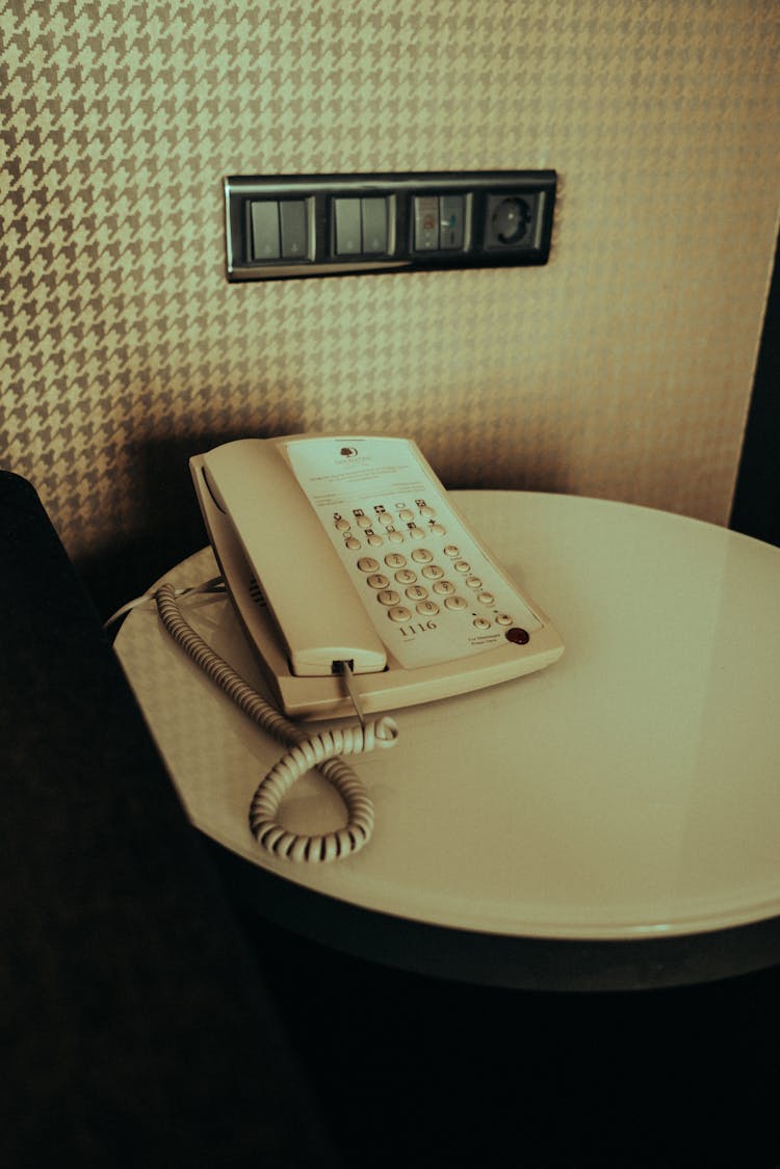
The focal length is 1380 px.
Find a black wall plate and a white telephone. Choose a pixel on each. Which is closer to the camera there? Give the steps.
Black wall plate: at (386, 222), depth ≈ 108.9 cm
White telephone: at (348, 604), depth ≈ 84.0 cm
Compare the depths: 84.0 < 108.9
Answer: white telephone
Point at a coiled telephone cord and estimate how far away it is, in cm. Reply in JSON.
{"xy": [294, 758], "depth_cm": 77.0}
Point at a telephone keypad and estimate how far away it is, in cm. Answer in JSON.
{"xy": [422, 560], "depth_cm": 91.7}
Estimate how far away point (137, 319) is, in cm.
104.8
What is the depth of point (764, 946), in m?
0.745
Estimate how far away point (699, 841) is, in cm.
75.7
